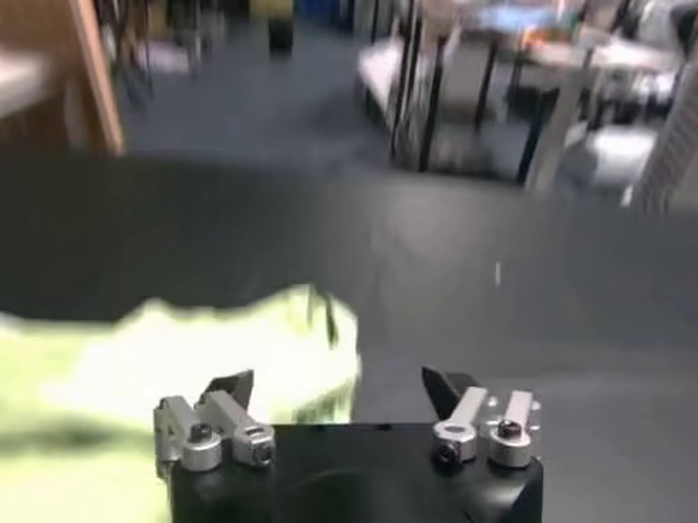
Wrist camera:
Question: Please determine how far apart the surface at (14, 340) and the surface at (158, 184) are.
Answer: 337 mm

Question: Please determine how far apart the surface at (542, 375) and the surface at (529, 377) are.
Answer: 11 mm

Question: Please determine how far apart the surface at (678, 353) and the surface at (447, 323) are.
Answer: 191 mm

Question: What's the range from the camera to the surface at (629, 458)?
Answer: 312 mm

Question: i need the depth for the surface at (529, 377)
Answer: 369 mm

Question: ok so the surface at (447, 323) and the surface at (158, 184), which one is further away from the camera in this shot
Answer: the surface at (158, 184)

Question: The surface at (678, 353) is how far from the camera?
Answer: 406 mm

